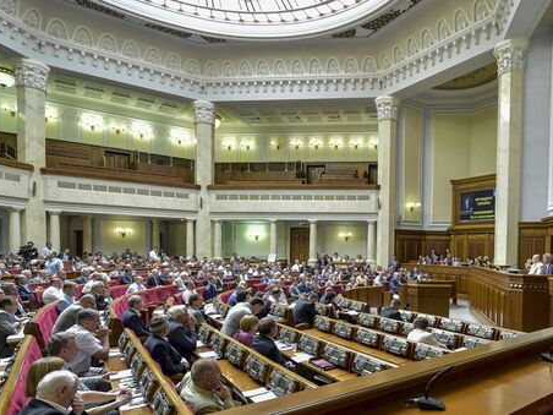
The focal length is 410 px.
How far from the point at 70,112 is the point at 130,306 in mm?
17468

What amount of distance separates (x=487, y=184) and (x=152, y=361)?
15.0 m

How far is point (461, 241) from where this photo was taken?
54.5 feet

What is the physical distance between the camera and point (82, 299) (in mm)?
4827

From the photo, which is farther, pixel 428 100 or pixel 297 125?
pixel 297 125

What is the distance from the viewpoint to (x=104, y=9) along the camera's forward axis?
1547 centimetres

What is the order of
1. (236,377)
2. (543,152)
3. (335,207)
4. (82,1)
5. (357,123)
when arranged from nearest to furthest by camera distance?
(236,377) < (543,152) < (82,1) < (335,207) < (357,123)

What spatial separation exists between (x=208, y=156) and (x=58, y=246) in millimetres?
7240

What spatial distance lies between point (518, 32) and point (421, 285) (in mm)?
7800

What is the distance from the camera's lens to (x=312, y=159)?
937 inches

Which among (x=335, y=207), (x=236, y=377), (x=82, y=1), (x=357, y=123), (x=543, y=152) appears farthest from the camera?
(x=357, y=123)

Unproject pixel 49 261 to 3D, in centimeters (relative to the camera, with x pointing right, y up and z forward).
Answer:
(-620, -147, 1131)

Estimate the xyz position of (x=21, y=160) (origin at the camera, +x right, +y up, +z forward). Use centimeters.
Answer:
(-872, 159, 1413)

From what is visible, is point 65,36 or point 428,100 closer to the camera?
point 65,36

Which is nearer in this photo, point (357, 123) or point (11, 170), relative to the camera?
point (11, 170)

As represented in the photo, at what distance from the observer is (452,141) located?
739 inches

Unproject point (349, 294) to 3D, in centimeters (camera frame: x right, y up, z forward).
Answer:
(173, -206, 988)

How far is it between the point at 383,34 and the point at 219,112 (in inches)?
347

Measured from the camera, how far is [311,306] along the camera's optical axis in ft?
20.9

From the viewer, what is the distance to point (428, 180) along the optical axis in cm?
1878

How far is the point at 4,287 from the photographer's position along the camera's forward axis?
5771 millimetres

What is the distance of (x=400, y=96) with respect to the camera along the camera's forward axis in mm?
17515

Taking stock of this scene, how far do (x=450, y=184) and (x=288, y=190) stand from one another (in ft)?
23.6
